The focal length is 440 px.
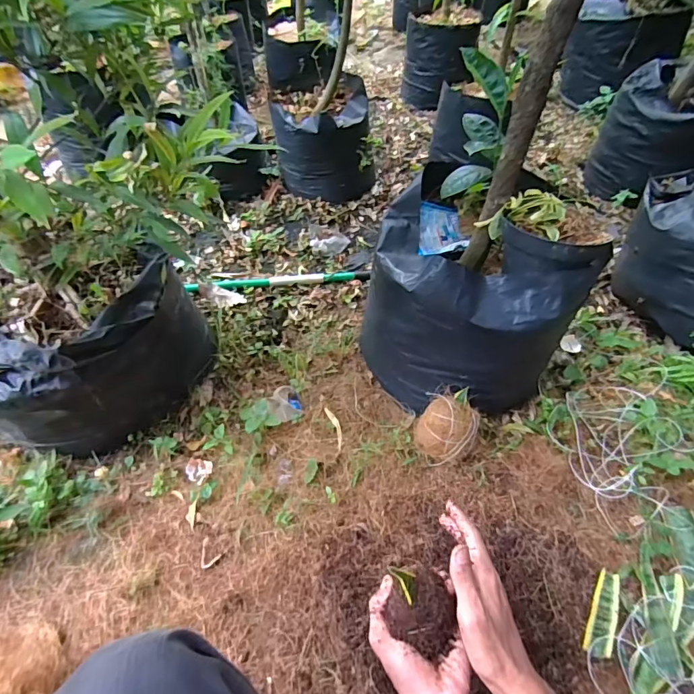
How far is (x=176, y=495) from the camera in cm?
70.4

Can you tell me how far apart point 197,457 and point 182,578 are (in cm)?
18.5

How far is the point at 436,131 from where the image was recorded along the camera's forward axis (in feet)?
4.006

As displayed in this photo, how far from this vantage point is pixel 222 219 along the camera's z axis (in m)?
1.234

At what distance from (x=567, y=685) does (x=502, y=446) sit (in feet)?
1.060

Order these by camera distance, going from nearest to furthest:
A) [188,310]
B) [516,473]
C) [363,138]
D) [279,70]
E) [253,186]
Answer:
[516,473] → [188,310] → [363,138] → [253,186] → [279,70]

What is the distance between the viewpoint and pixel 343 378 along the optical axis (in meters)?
0.845

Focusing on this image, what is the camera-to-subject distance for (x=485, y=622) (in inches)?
13.64

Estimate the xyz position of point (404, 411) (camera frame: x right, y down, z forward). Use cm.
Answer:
(10.3, 11.5, 79.3)

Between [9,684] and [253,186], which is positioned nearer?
[9,684]

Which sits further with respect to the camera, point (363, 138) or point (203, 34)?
point (203, 34)

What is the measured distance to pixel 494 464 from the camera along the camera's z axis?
728 millimetres

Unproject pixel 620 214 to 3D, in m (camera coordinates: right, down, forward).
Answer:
(0.740, -0.358, 1.196)

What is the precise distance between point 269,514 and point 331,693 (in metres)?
0.234

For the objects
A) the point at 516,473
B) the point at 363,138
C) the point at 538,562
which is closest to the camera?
the point at 538,562

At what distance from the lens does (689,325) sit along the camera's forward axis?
2.781 ft

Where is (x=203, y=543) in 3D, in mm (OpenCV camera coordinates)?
(-210, 287, 646)

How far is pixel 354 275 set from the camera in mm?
1062

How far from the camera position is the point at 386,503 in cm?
68.8

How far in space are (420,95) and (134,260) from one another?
1456 millimetres

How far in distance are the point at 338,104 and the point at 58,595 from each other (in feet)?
4.160

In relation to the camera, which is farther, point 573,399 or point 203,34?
point 203,34

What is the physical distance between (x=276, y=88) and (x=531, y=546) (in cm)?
129.1
